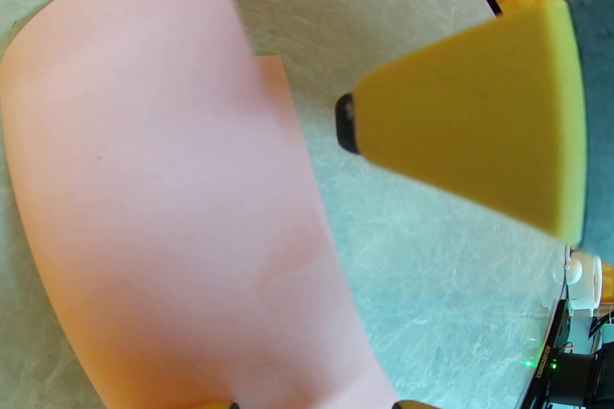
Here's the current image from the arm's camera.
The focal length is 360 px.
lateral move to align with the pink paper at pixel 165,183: left 4 cm
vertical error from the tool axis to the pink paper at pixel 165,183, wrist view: up 5 cm
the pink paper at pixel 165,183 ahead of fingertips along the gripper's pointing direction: 5 cm
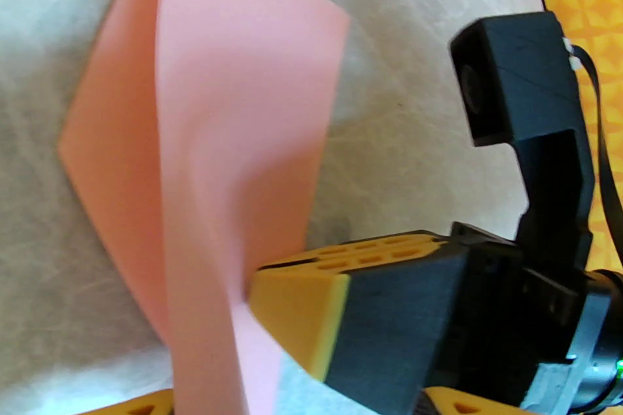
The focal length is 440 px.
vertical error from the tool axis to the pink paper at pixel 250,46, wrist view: up 6 cm
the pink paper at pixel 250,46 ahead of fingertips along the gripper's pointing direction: 10 cm
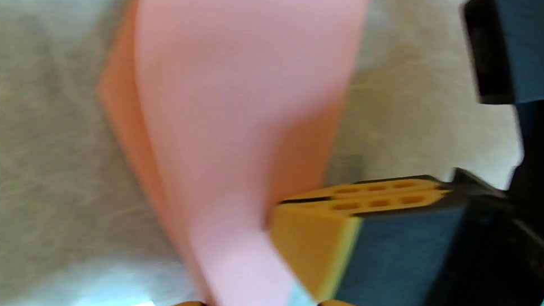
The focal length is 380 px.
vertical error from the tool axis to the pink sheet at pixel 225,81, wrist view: up 4 cm
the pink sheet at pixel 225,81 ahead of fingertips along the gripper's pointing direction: 6 cm
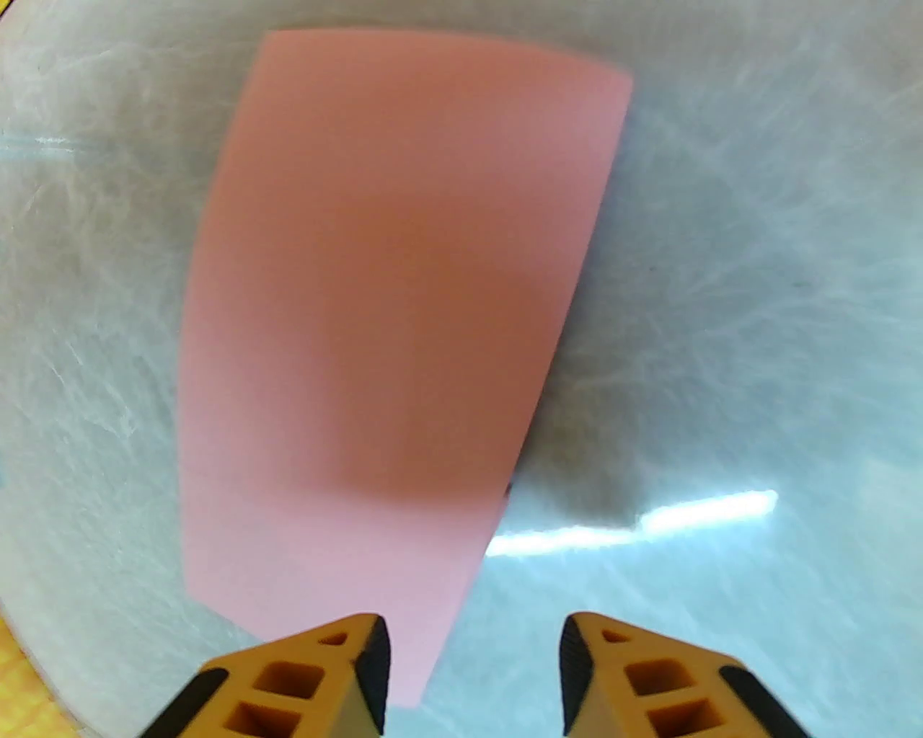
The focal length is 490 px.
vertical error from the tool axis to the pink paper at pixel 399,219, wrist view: up 7 cm
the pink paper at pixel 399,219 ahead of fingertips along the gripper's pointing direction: 5 cm
